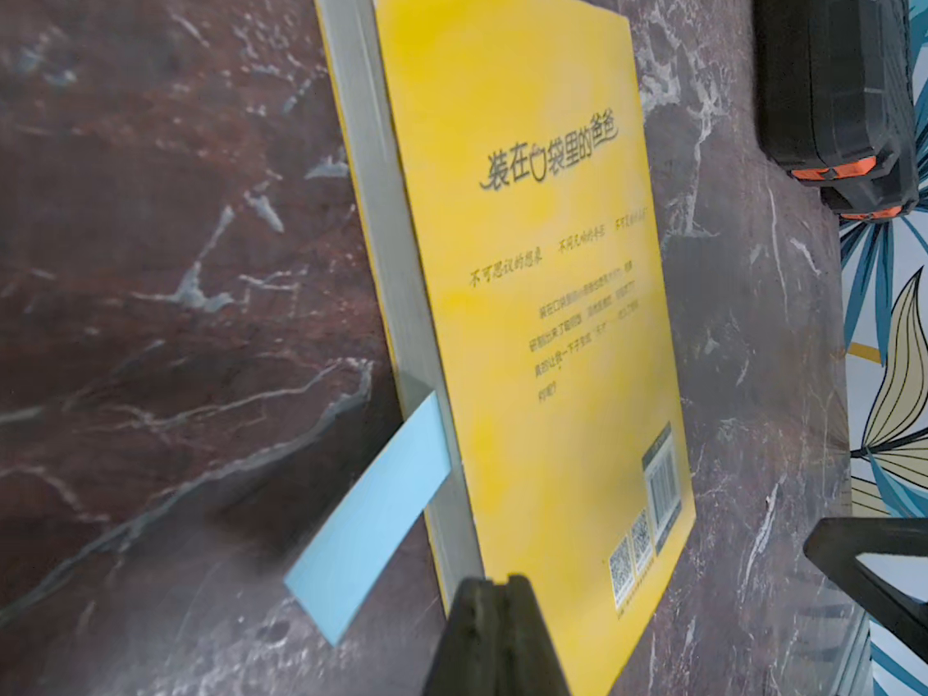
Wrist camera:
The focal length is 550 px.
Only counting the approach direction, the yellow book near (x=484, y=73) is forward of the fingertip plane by 9.4 cm.
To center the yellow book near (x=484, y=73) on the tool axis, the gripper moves 0.1 cm to the left and 6.9 cm up.
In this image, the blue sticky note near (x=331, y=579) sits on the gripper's left.
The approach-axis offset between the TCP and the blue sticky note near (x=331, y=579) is 1.3 cm.
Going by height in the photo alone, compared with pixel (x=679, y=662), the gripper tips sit higher.
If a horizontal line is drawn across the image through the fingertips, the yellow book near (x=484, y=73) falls above it.
